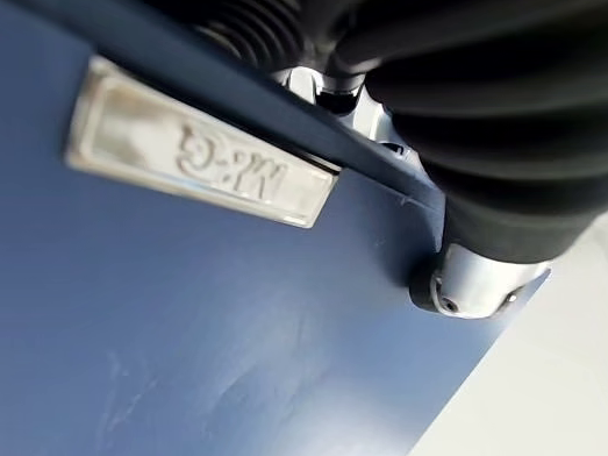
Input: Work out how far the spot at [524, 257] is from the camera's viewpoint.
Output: Around 8.4 centimetres
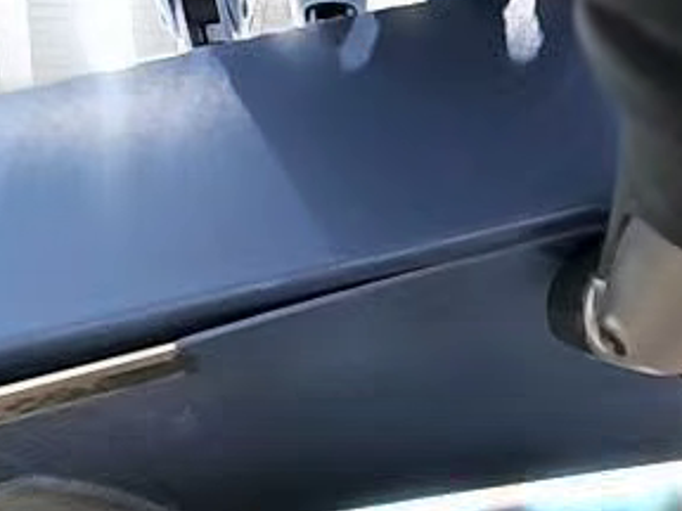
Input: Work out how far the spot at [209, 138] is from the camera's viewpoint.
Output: Around 11.3 centimetres
